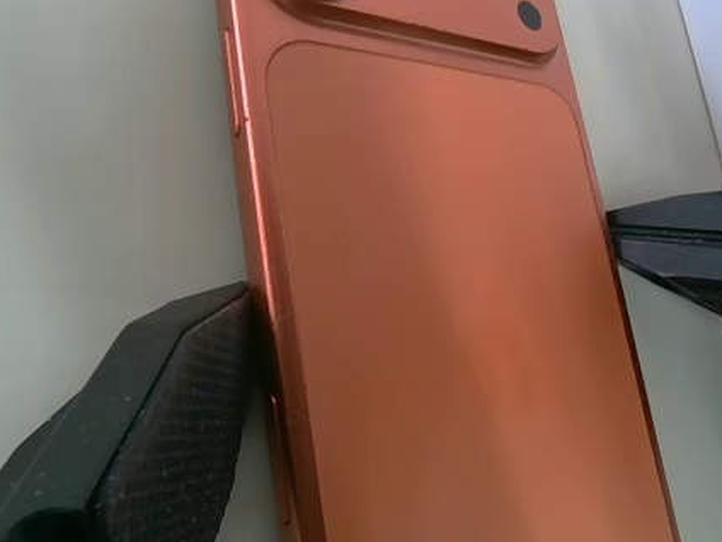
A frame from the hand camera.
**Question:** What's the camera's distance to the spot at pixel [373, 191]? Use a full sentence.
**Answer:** The distance between the lens and the spot at pixel [373, 191] is 9.9 centimetres.

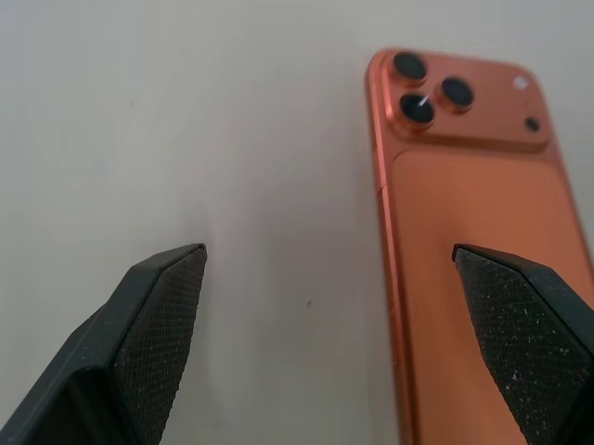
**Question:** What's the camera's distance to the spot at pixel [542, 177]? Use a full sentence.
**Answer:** The distance between the lens and the spot at pixel [542, 177] is 13.6 centimetres.

